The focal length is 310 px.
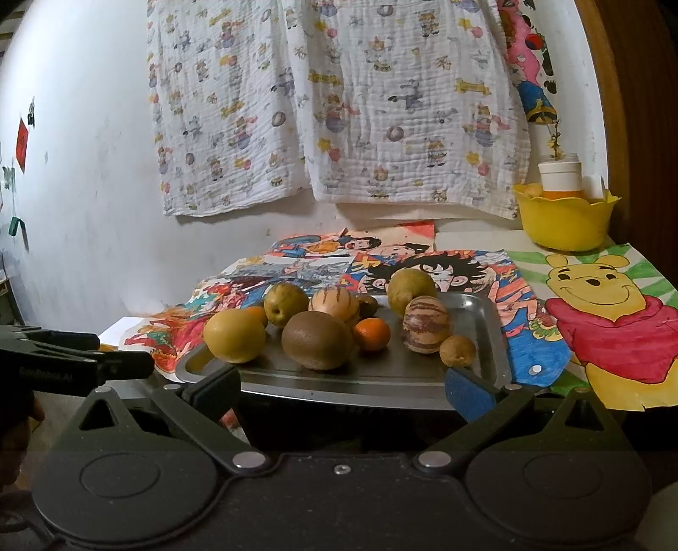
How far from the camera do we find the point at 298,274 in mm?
539

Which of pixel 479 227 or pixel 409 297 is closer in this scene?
pixel 409 297

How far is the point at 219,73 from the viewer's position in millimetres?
631

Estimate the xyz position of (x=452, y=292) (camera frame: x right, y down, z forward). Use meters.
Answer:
(0.129, 0.001, 0.359)

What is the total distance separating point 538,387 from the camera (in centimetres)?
17.9

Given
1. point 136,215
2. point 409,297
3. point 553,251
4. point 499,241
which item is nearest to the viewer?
point 409,297

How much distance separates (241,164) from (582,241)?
2.496ft

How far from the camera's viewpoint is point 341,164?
0.615 meters

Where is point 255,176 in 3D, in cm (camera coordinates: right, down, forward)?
(-21.4, -28.3, 72.1)

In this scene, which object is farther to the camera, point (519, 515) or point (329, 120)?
point (329, 120)

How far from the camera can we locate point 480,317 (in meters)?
0.304

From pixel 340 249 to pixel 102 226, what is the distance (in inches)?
42.33

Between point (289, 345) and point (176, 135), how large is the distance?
0.804 m

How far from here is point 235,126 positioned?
68.8 centimetres

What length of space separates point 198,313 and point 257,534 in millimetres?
464

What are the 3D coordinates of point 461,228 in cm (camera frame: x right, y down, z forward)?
(25.2, -13.5, 63.6)

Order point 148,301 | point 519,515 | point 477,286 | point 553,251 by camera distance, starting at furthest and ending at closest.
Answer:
point 148,301
point 553,251
point 477,286
point 519,515

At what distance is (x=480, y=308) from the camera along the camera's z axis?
318 millimetres

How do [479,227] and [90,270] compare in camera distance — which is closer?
[479,227]

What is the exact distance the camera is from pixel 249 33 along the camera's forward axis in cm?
56.6

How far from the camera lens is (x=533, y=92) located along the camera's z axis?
46.2cm

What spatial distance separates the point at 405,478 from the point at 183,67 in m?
1.000

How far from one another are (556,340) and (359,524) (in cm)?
23.7
